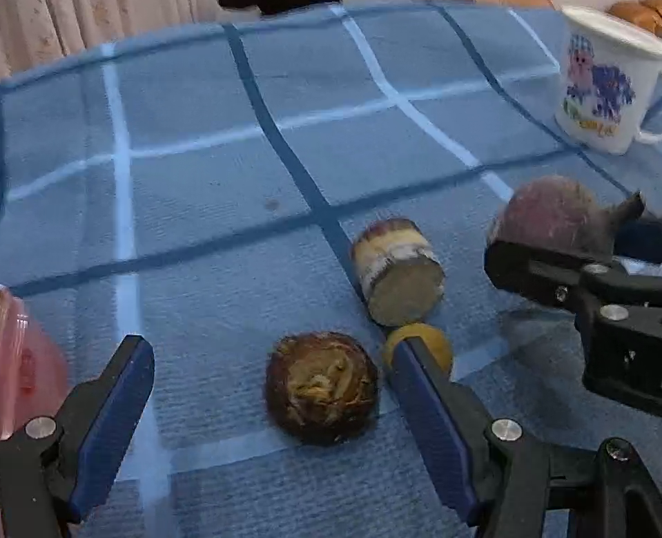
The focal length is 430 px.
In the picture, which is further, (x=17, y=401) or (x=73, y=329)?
(x=73, y=329)

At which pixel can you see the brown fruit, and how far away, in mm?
(322, 389), 132 mm

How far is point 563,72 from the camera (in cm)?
27.6

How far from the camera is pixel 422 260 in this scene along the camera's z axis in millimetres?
159

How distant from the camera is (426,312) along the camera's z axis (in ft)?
0.571

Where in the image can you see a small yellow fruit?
(432,340)

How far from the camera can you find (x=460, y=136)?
27.8 cm

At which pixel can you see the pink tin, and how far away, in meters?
[18, 351], 0.115 meters

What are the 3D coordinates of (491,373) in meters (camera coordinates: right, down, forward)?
(0.064, 0.042, 0.157)

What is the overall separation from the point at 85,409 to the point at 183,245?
13.4cm

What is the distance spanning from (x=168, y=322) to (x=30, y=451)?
4.36 inches

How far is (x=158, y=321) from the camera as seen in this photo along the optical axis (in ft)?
0.558

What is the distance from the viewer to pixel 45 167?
24.9cm

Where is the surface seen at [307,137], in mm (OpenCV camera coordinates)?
(-15, -88, 276)

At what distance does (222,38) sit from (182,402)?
285 millimetres

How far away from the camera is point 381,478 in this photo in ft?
0.427

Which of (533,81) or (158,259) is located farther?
(533,81)

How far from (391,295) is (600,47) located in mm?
245

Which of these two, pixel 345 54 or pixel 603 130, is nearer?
pixel 603 130

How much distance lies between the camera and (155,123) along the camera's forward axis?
0.274m
